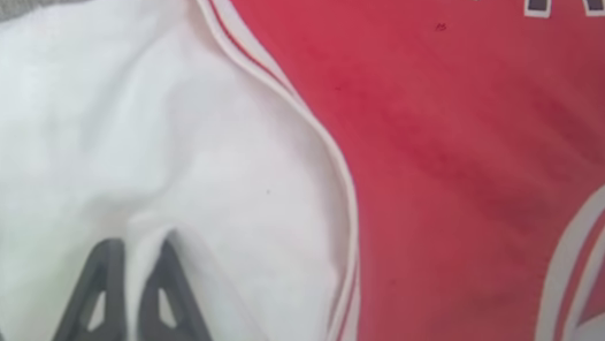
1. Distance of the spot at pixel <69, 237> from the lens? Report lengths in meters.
approx. 0.124 m
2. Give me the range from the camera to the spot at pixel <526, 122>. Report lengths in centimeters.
approx. 21.8 cm
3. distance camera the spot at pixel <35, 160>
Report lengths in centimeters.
approx. 12.4 cm
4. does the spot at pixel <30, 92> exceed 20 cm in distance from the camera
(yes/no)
no
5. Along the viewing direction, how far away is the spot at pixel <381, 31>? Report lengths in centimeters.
approx. 18.6 cm
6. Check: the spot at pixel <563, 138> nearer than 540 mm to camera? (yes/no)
yes
